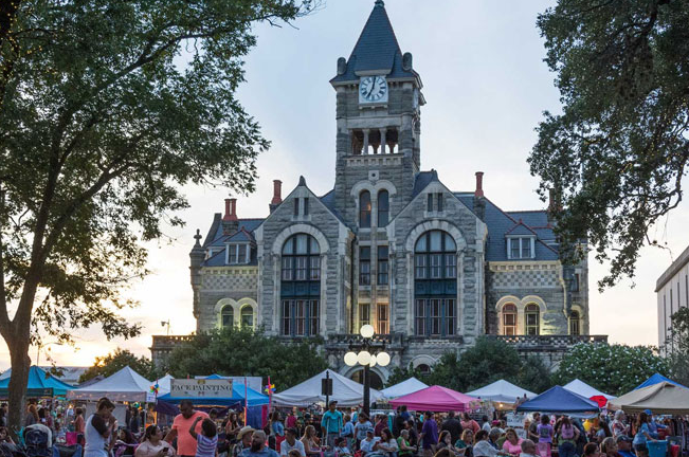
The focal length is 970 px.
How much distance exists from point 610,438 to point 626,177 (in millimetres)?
5057

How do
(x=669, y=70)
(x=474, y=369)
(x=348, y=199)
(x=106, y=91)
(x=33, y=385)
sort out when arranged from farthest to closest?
1. (x=348, y=199)
2. (x=474, y=369)
3. (x=33, y=385)
4. (x=106, y=91)
5. (x=669, y=70)

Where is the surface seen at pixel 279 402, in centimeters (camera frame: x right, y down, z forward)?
(-213, 575, 3197)

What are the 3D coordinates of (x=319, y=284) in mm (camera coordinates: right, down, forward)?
(-1505, 3292, 57313)

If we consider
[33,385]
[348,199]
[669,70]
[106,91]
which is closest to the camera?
[669,70]

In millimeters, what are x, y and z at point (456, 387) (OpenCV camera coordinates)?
(5708, 8105, 49216)

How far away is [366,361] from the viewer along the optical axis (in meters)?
25.6

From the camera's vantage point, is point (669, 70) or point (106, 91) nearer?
point (669, 70)

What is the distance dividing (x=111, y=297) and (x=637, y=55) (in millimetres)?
14252

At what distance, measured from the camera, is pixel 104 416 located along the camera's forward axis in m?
14.5

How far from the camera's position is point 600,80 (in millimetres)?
16873

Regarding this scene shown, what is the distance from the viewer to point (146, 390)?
3061 centimetres

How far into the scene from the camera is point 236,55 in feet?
76.4

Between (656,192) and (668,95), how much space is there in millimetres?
2064

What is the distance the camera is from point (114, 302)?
958 inches

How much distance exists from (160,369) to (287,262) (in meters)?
9.74

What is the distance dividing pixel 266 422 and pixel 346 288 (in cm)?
2752

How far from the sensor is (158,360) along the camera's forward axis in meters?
58.9

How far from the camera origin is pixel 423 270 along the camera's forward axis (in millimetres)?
55966

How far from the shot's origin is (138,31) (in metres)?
21.2

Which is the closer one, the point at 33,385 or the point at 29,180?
the point at 29,180

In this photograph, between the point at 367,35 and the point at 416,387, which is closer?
the point at 416,387

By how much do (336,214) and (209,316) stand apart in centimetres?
1078
